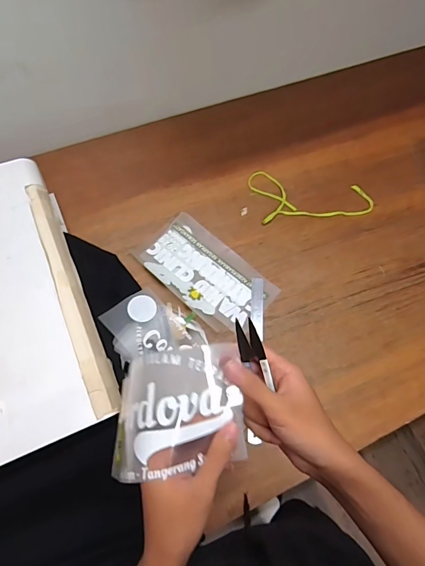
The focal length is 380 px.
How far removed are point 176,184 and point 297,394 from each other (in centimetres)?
68.1

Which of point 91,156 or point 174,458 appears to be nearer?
point 174,458

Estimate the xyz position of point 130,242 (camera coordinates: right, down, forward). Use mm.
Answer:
(-181, -90, 846)

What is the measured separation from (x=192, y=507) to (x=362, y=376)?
0.548 metres

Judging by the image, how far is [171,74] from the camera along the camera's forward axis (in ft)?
3.474

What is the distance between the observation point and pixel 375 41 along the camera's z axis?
160.5 centimetres

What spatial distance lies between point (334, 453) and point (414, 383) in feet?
1.652

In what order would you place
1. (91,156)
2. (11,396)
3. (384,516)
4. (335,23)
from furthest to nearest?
(335,23)
(91,156)
(11,396)
(384,516)

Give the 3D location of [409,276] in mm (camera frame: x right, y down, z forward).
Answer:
(443, -14, 856)

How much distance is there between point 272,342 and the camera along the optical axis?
2.557 feet

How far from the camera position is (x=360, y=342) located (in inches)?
31.23

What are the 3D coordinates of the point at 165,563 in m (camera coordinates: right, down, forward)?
(-0.038, 0.229, 0.310)

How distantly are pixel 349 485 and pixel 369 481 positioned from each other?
1.7 cm

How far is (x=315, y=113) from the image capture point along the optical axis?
1064 millimetres

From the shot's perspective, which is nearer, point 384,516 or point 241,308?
point 384,516

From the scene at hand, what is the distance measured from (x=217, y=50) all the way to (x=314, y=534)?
1110 mm

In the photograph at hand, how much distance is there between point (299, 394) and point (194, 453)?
110 mm

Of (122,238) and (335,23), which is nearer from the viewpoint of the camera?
(122,238)

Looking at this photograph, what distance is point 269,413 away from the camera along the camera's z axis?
1.098ft

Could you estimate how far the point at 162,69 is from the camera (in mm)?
1049

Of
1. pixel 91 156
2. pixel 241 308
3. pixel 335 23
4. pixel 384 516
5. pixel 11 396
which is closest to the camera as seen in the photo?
pixel 384 516

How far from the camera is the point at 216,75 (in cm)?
107.2

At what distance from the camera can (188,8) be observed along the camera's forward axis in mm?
964
